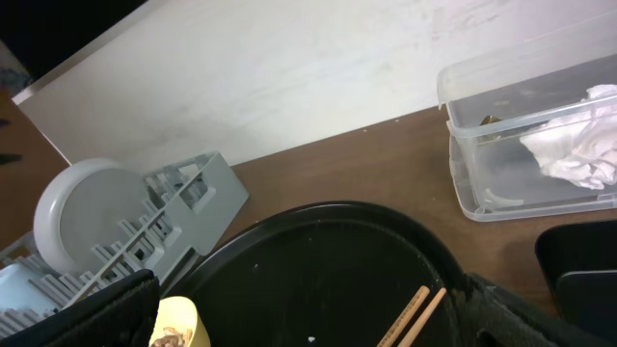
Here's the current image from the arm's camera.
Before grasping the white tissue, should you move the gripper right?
yes
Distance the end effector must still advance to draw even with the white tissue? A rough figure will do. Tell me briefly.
The white tissue is 7 inches ahead.
